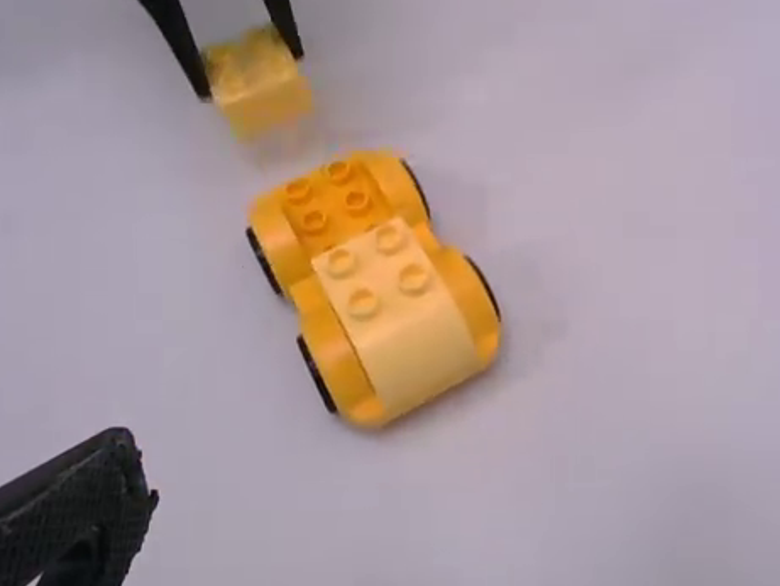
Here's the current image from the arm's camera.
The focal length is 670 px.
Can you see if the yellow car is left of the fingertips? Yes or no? Yes
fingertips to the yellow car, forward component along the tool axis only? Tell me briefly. 8.9 cm forward.
